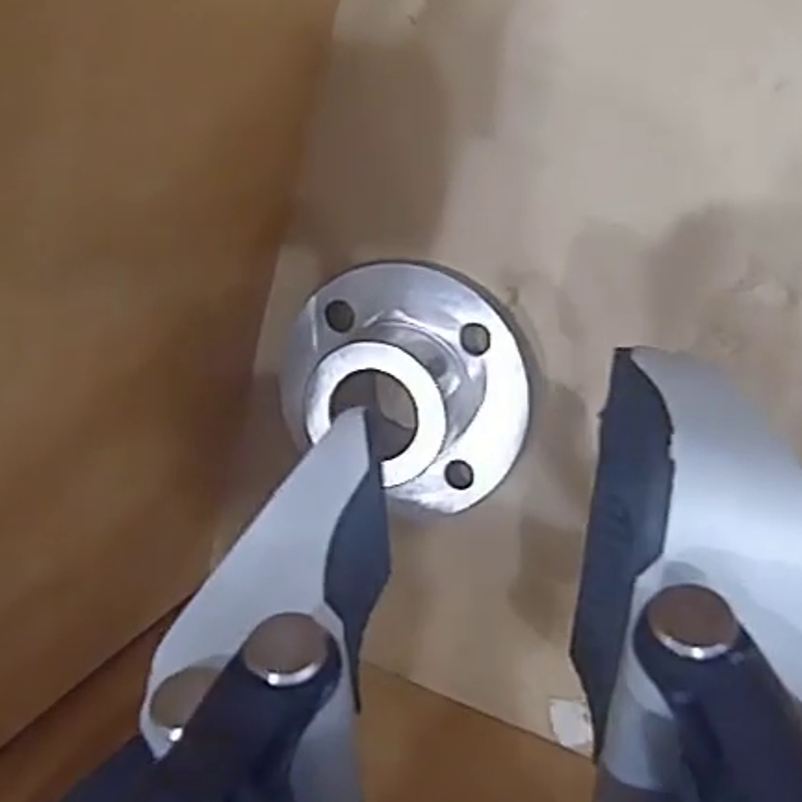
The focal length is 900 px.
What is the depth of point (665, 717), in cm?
8.3
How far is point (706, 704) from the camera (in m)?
0.079
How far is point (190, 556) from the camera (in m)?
0.211
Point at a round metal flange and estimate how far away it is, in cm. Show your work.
Position in the image: (435, 361)
Edge pixels: (297, 315), (526, 441)
Size in the image = sqrt((526 - 297)^2 + (441 - 315)^2) = 261 px
Actual size: about 5.6 cm
Distance from the camera = focal length * actual size / size in the image = 900 * 5.6 / 261 = 19.3 cm
